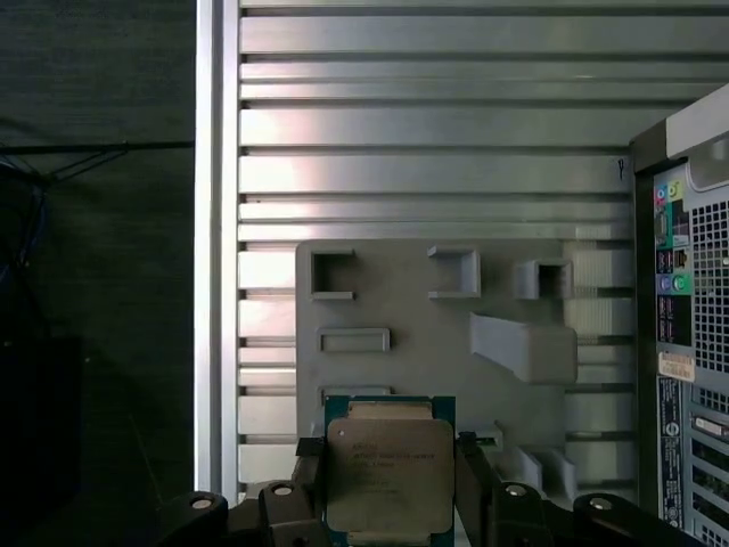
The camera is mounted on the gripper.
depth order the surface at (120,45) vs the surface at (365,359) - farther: the surface at (120,45)
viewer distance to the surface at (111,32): 1.253 m
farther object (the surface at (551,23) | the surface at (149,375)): the surface at (149,375)
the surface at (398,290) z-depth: 0.369 m
